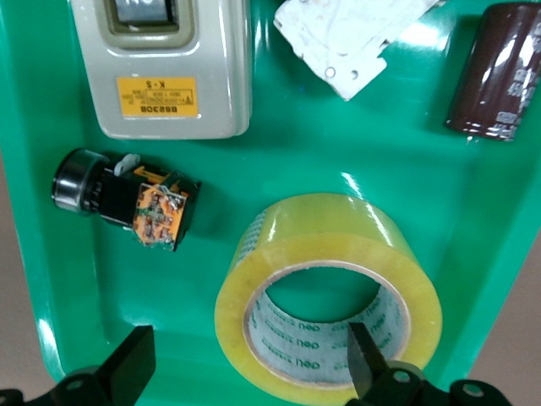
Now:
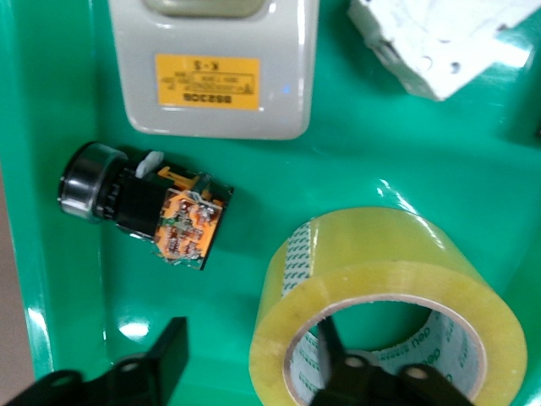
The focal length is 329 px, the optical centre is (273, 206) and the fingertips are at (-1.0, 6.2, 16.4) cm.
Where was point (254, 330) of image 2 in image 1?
[216, 297]
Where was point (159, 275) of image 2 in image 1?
[141, 258]
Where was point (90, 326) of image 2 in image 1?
[88, 307]
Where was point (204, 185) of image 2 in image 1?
[174, 180]
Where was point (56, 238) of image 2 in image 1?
[53, 230]
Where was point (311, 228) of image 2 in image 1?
[266, 213]
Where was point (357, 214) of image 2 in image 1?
[304, 198]
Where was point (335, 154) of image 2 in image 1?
[283, 149]
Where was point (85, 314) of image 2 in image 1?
[83, 297]
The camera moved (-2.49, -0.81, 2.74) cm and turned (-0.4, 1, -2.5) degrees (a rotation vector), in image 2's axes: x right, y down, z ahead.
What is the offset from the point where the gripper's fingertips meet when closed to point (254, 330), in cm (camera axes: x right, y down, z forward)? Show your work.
Match in image 1: (216, 297)
Lens distortion: small
With the camera's turn undone = (216, 297) rotated by (0.4, -1, 2.5) degrees = (206, 292)
Shift in x = 206 - 254 = -48 px
Pixels from centre = 206 - 273 = -67 px
Depth = (focal length * move right - pixels from centre * move ahead) / shift = (329 * (-2.49) - (-67) * 2.74) / (-48) = (-819.21 - (-183.58)) / (-48) = -635.63 / (-48) = 13.2 cm
Right of the camera = (x - centre x) * depth / focal length = (254 - 273) * 13.2 / 329 = -0.8 cm
Down from the camera = (y - centre y) * depth / focal length = (330 - 206) * 13.2 / 329 = 5.0 cm
Offset = (right, down, depth) - fingertips = (-0.8, 5.0, 13.2) - (-1.0, 6.2, 16.4) = (0.2, -1.2, -3.2) cm
Between the fingers? maybe
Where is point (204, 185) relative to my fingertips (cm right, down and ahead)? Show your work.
Match in image 1: (174, 180)
Lens distortion: small
With the camera's turn undone = (174, 180) rotated by (0.4, -1, 2.5) degrees = (169, 173)
Shift in x = 169 - 204 = -35 px
Pixels from centre = 169 - 273 = -104 px
Depth = (focal length * move right - pixels from centre * move ahead) / shift = (329 * (-2.49) - (-104) * 2.74) / (-35) = (-819.21 - (-284.96)) / (-35) = -534.25 / (-35) = 15.3 cm
Right of the camera = (x - centre x) * depth / focal length = (204 - 273) * 15.3 / 329 = -3.2 cm
Down from the camera = (y - centre y) * depth / focal length = (185 - 206) * 15.3 / 329 = -1.0 cm
Offset = (right, down, depth) - fingertips = (-3.2, -1.0, 15.3) - (-1.0, 6.2, 16.4) = (-2.2, -7.2, -1.1) cm
Between the fingers? no
